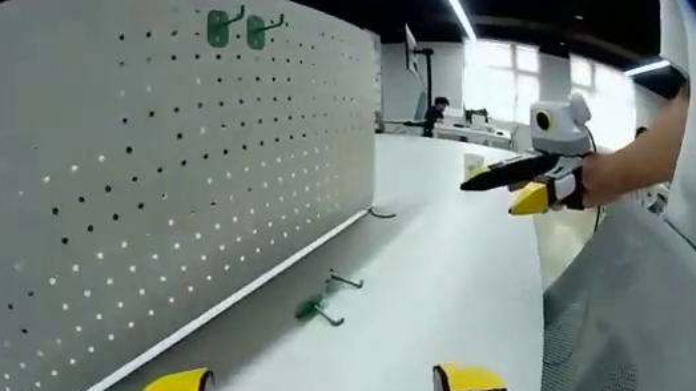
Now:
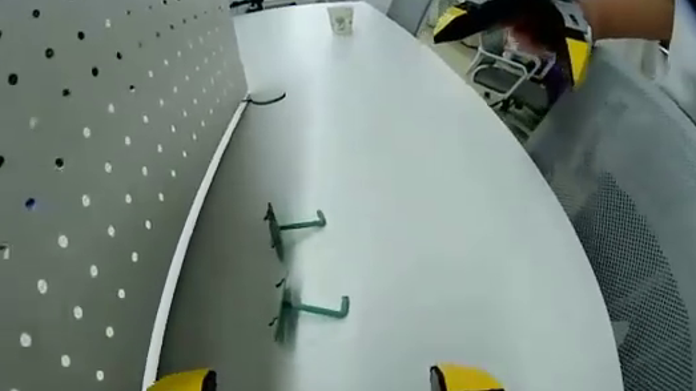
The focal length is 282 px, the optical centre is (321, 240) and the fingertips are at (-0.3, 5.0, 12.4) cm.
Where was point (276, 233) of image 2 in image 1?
[327, 279]
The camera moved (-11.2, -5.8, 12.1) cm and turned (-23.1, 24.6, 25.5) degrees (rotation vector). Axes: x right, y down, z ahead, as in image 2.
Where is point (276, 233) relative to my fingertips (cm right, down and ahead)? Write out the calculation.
Match in image 1: (327, 279)
Lens distortion: small
Without the rotation = (327, 279) rotated by (23.1, -24.6, -25.5) degrees = (192, 186)
Disparity in x = 192 - 276 = -84 px
Pixels from centre = 192 - 321 = -129 px
Depth = (focal length * move right - pixels from centre * move ahead) / disparity = (282 * (-11.2) - (-129) * 12.1) / (-84) = (-3158.4 - (-1560.9)) / (-84) = -1597.5 / (-84) = 19.0 cm
Right of the camera = (x - centre x) * depth / focal length = (276 - 321) * 19.0 / 282 = -3.0 cm
Down from the camera = (y - centre y) * depth / focal length = (233 - 240) * 19.0 / 282 = -0.5 cm
Offset = (right, down, depth) - fingertips = (-3.0, -0.5, 19.0) - (-0.3, 5.0, 12.4) = (-2.7, -5.5, 6.6) cm
Between the fingers? no
